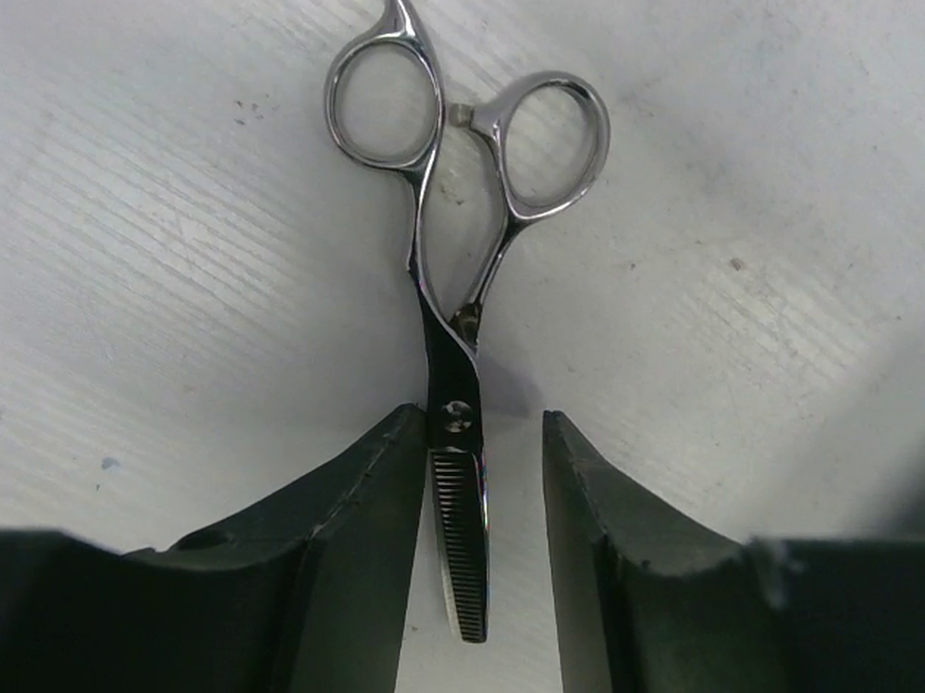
The scissors @ 452,333 lies ahead of the gripper tips, along the gripper axis, by 1.1 cm.
The lateral offset of the scissors @ 452,333 from the gripper fingertips is 0.6 cm to the left.
